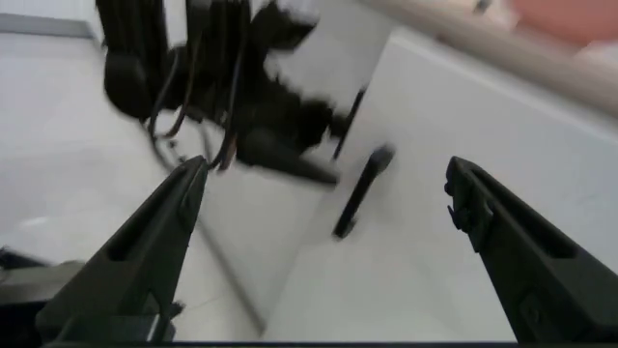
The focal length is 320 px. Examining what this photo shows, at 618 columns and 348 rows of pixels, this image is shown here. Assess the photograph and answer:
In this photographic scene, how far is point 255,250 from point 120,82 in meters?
0.53

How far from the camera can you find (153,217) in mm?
85

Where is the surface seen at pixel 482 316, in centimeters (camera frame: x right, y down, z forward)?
(16.7, 13.6, 29.3)

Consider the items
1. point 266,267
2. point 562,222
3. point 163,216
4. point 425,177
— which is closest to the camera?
point 163,216

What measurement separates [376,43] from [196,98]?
0.632ft

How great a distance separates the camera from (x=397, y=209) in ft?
1.12

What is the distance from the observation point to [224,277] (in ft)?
2.65

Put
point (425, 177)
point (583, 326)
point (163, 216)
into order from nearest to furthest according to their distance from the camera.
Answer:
point (583, 326) → point (163, 216) → point (425, 177)

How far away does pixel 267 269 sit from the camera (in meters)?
0.70

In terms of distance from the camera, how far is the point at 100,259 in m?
0.07

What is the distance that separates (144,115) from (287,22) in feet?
0.55

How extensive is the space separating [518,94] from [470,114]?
0.04m

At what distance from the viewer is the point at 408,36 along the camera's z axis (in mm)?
296

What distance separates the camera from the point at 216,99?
0.27 meters

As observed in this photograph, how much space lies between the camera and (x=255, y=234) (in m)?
0.72

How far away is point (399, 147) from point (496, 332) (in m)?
0.20

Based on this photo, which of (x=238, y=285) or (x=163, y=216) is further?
(x=238, y=285)

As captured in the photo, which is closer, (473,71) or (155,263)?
(155,263)

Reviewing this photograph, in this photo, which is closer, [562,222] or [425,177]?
[562,222]

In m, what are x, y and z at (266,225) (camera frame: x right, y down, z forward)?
(-0.082, 0.109, 0.653)

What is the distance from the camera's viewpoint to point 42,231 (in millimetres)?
838

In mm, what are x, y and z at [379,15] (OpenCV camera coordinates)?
(75, -160, 315)

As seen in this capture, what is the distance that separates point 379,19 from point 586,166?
21.9 centimetres
